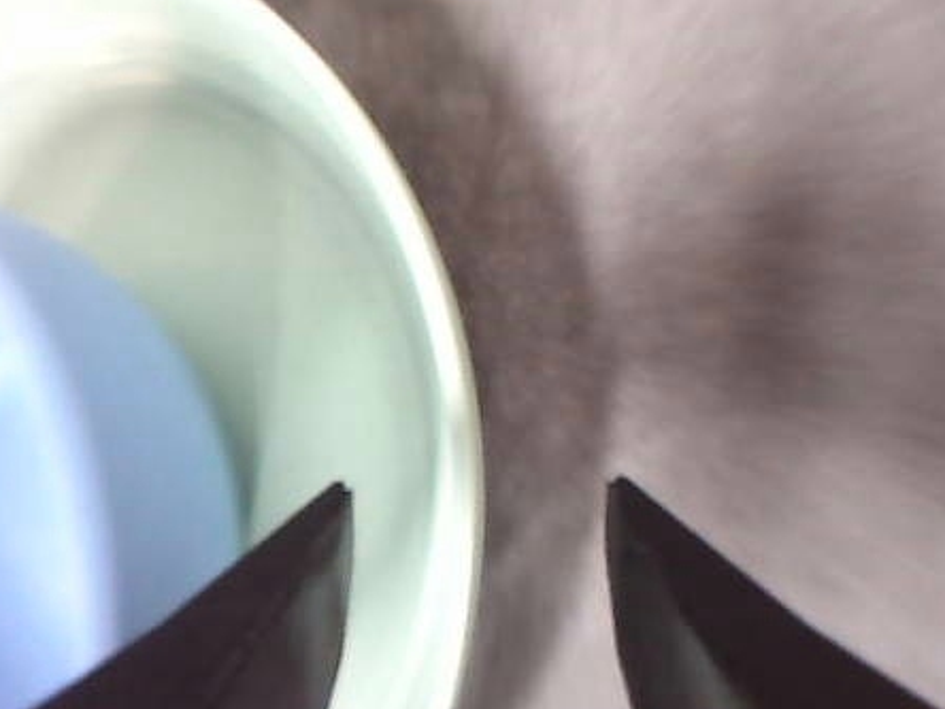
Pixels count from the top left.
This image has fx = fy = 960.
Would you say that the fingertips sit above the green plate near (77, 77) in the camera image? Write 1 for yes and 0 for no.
0.
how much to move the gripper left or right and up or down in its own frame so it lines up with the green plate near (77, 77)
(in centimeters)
Go 9.0 centimeters to the left and 3.7 centimeters up.
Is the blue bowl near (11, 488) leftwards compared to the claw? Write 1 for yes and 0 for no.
1
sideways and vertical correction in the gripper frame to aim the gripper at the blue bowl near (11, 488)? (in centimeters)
The alignment correction needed for the blue bowl near (11, 488) in the gripper's own frame is 10.1 centimeters to the left and 4.5 centimeters down.
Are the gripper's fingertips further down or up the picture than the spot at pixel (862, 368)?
The gripper's fingertips are further down in the picture.
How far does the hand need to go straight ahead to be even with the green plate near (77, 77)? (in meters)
0.114 meters forward.
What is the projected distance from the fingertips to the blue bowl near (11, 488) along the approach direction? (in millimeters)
It's 74 millimeters.
